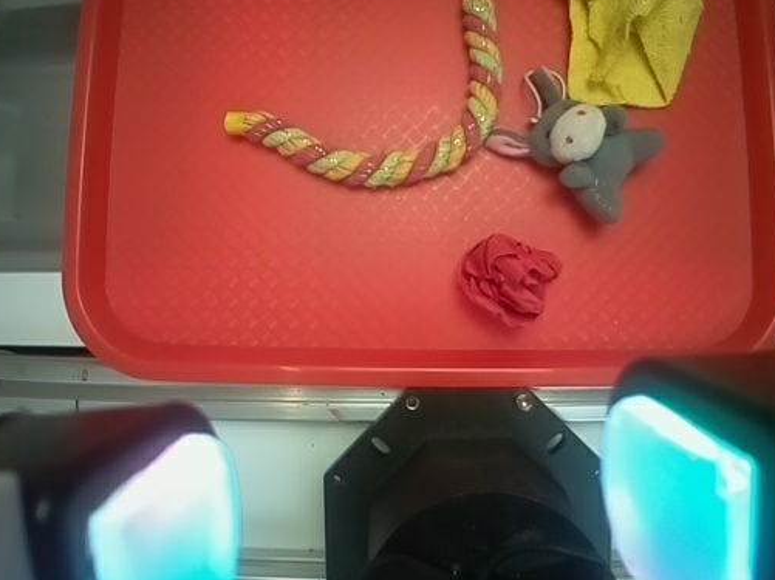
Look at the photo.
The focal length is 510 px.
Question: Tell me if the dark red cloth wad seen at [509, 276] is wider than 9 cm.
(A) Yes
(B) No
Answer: (B)

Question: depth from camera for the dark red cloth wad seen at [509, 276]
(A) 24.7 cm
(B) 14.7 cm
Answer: (A)

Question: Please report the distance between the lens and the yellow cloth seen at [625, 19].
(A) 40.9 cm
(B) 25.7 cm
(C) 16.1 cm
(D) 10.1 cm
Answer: (B)

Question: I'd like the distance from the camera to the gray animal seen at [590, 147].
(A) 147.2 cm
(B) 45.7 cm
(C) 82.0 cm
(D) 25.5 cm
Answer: (D)

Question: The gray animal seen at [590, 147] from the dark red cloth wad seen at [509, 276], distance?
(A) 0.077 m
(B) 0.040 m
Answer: (A)

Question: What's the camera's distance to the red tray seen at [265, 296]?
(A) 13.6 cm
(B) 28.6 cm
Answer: (B)

